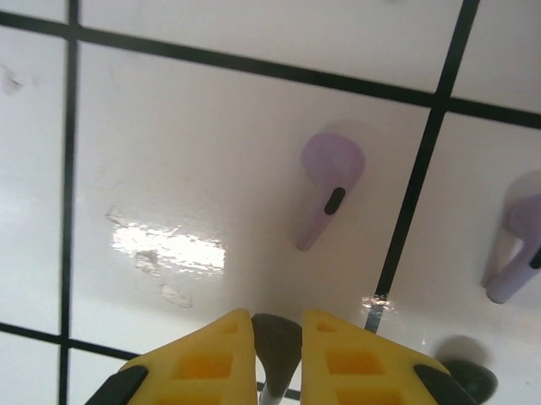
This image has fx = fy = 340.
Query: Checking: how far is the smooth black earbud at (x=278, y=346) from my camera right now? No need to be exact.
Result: 9 cm
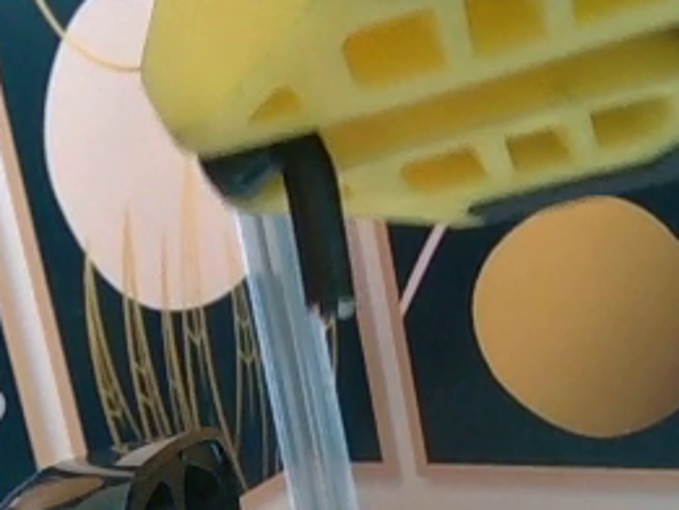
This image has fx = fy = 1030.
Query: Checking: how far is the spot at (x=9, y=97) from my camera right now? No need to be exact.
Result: 68 cm
